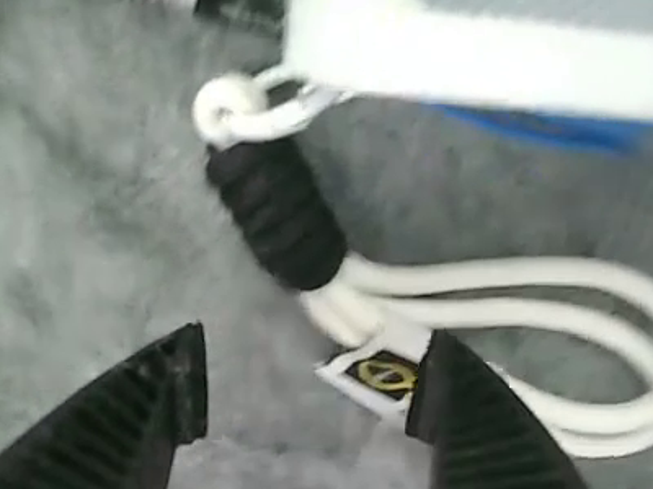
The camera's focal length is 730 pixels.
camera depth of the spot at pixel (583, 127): 141 mm.
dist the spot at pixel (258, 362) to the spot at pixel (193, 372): 42 mm.
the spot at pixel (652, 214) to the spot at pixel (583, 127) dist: 28 mm.
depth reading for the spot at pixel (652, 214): 156 mm.
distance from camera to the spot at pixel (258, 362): 162 mm.
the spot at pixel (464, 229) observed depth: 154 mm.
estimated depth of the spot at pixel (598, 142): 144 mm.
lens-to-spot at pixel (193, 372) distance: 121 mm.
